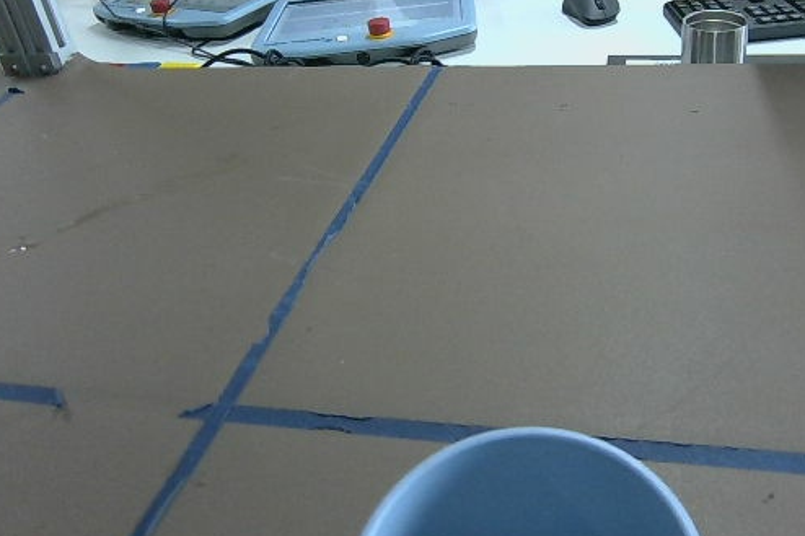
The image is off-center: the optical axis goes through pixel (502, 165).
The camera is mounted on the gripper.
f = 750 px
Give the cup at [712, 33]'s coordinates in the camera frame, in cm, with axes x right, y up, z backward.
(18.5, 11.6, -66.1)

